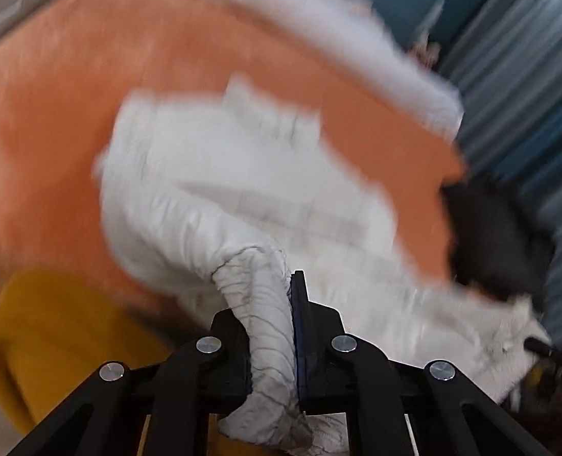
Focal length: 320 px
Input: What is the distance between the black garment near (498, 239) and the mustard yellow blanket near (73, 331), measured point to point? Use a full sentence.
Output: The distance separating the black garment near (498, 239) and the mustard yellow blanket near (73, 331) is roughly 97.9cm.
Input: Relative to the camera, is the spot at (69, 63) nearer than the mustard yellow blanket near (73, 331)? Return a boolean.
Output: False
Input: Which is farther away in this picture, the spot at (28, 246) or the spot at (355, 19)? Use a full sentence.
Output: Between the spot at (28, 246) and the spot at (355, 19), the one lying at greater depth is the spot at (355, 19).
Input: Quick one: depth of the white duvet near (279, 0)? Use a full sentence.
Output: The camera is separated from the white duvet near (279, 0) by 92.9cm.
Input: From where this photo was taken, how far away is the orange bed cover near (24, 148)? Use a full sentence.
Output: The estimated depth of the orange bed cover near (24, 148) from the camera is 32.5cm.
